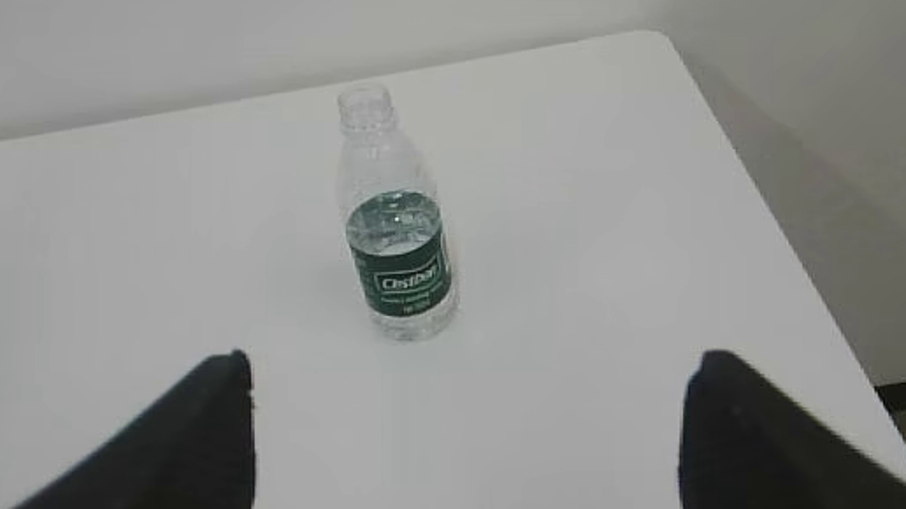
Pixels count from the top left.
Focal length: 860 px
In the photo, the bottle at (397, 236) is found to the left of the gripper.
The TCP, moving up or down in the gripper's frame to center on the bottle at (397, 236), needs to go 0.15 m down.
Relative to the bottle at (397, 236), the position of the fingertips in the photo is lower.
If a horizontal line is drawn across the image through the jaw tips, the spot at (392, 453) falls below it.
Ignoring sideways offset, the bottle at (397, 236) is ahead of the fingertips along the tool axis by 0.34 m.
